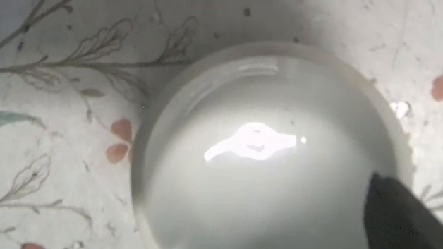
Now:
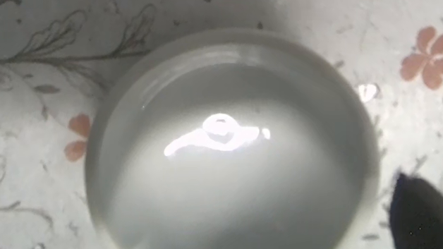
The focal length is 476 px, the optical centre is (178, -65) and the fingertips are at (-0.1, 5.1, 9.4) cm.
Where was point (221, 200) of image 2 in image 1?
[257, 207]
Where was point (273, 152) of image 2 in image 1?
[306, 163]
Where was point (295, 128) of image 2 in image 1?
[328, 141]
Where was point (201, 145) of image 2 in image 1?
[237, 153]
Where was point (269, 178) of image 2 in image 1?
[301, 188]
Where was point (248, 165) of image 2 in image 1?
[282, 174]
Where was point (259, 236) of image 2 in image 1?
[292, 243]
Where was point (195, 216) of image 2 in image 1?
[232, 221]
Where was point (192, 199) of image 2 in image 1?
[229, 204]
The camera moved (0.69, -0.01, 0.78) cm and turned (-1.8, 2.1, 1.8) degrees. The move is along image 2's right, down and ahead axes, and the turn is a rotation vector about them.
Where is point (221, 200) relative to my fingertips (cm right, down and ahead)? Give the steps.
In image 1: (257, 207)
Lens distortion: small
Corrected for the turn = (257, 207) rotated by (1.8, -2.1, -1.8) degrees = (246, 184)
Disparity in x = 246 − 221 = 25 px
Pixels from centre = 246 − 178 = 68 px
Depth = (focal length × move right − pixels from centre × move ahead) / disparity = (476 × 0.69 − 68 × 0.78) / 25 = (328.44 − 53.04) / 25 = 275.4 / 25 = 11.0 cm
Right of the camera ≈ 1.0 cm
Down from the camera ≈ 5.7 cm
From the fingertips = (right, down, depth) − fingertips = (1.0, 5.7, 11.0) − (-0.1, 5.1, 9.4) = (1.1, 0.6, 1.6) cm
Between the fingers? maybe
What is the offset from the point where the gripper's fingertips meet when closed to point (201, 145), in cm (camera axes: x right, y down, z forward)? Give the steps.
In image 1: (237, 153)
Lens distortion: small
Corrected for the turn = (237, 153) rotated by (1.8, -2.1, -1.8) degrees = (225, 133)
Disparity in x = 225 − 201 = 24 px
Pixels from centre = 225 − 178 = 47 px
Depth = (focal length × move right − pixels from centre × move ahead) / disparity = (476 × 0.69 − 47 × 0.78) / 24 = (328.44 − 36.66) / 24 = 291.78 / 24 = 12.2 cm
Right of the camera ≈ 0.6 cm
Down from the camera ≈ 5.0 cm
From the fingertips = (right, down, depth) − fingertips = (0.6, 5.0, 12.2) − (-0.1, 5.1, 9.4) = (0.7, -0.1, 2.8) cm
Between the fingers? no
